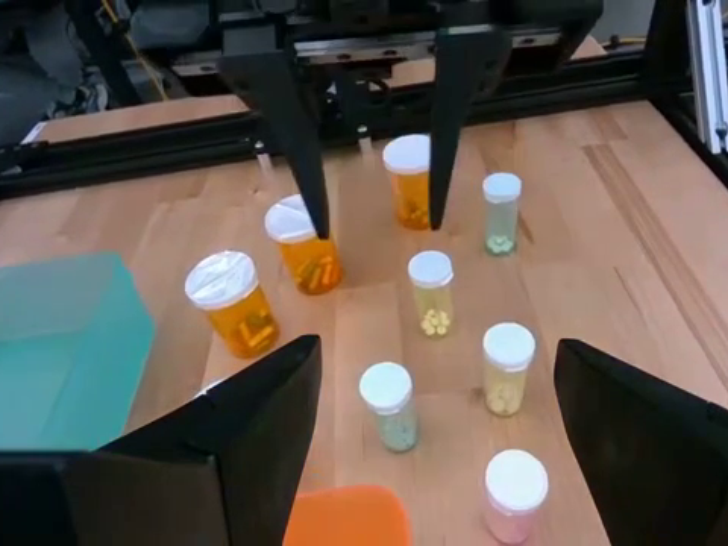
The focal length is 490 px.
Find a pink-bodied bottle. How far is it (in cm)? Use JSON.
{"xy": [517, 483], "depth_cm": 22.2}
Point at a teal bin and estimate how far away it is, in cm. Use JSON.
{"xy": [29, 334], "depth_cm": 38.8}
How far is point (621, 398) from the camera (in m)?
0.078
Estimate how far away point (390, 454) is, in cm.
29.3
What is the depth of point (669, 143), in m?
0.459
